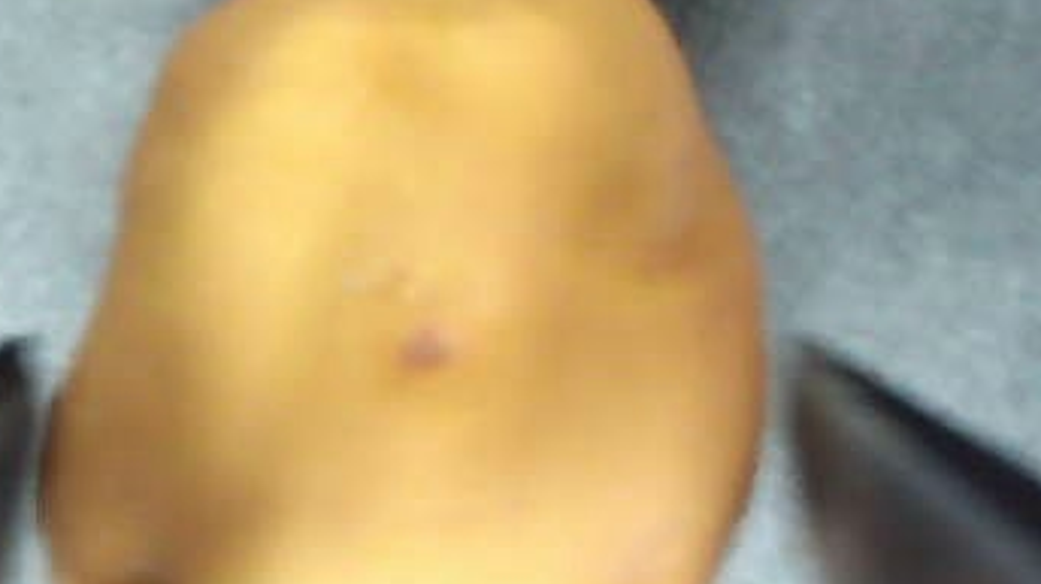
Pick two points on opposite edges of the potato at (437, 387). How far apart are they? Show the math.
Actual size ~ 6.1 cm
Opposite edges: (68, 387), (761, 387)
Size in the image = 761 - 68 = 693 px
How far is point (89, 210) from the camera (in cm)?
16.7
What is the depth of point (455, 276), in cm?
10.7
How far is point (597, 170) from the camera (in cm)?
11.1
